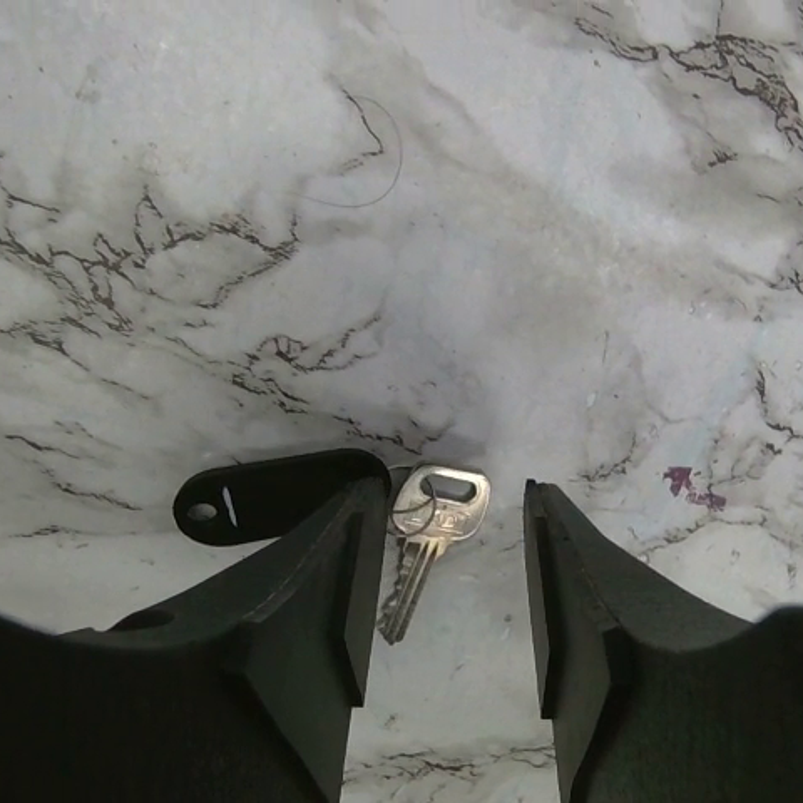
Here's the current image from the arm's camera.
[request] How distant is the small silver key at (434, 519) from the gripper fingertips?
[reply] My estimate: 19mm.
